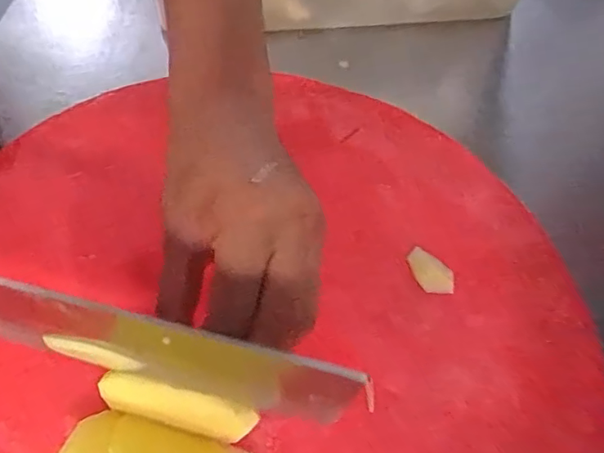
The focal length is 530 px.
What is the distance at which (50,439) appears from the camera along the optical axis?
28.8 cm

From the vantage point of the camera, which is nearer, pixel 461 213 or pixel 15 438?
pixel 15 438

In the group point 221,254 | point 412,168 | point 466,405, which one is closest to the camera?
point 221,254

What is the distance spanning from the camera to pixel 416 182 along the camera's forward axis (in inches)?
15.47

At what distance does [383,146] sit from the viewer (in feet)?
1.341

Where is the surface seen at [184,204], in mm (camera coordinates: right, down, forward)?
(-57, -11, 255)

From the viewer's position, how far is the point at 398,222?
1.254 feet

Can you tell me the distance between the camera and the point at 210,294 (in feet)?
0.784

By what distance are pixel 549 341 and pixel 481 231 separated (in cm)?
8.1

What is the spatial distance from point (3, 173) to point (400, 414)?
1.035ft

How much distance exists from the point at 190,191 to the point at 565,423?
0.807ft

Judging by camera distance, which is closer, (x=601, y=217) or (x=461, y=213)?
(x=461, y=213)

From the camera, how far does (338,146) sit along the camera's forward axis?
1.341ft

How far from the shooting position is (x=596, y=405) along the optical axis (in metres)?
0.313

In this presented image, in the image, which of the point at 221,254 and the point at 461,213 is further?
the point at 461,213

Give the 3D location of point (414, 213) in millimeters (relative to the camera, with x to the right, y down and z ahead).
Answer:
(79, -9, 383)

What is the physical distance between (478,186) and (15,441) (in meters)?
0.333

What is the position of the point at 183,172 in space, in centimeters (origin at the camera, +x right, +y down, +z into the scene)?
(-6.0, -2.8, 26.7)

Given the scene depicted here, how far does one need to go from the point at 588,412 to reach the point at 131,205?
0.307m

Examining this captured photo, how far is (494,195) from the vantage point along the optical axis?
1.281ft

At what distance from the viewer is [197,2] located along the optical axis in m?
0.283

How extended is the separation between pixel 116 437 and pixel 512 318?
0.245 meters

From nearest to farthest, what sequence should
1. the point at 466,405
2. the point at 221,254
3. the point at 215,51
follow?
the point at 221,254
the point at 215,51
the point at 466,405
